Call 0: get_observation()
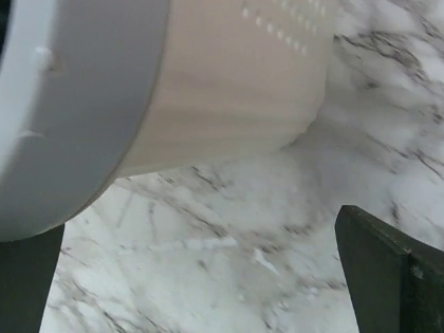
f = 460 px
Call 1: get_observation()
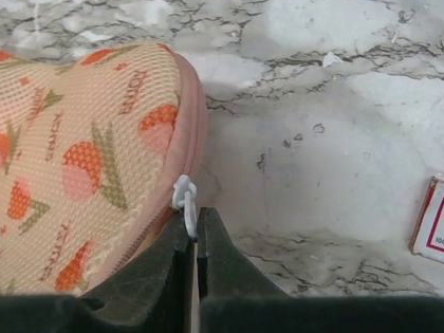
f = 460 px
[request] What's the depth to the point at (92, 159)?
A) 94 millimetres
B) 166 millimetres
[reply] B
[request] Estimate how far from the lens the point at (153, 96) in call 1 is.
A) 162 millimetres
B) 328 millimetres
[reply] A
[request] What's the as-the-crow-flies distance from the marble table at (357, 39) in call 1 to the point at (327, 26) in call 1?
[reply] 17 millimetres
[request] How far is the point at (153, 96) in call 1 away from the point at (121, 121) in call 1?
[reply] 15 millimetres
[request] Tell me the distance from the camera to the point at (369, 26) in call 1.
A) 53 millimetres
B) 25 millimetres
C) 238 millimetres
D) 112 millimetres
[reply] C
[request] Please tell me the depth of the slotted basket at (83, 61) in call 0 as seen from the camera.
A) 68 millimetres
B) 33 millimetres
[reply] A
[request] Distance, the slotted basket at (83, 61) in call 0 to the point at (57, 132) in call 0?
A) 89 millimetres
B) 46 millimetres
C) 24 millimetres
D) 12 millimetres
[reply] D
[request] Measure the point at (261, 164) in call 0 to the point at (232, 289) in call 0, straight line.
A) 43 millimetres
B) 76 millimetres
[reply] B
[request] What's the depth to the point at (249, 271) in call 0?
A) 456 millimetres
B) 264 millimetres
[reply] B
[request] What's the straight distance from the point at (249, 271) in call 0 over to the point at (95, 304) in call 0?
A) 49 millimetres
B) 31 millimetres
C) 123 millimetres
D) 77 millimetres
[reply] C
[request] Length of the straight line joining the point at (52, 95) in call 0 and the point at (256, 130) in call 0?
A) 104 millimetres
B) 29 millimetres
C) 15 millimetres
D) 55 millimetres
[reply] A
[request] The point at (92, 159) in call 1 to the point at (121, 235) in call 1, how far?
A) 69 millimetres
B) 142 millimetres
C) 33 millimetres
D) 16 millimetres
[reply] C
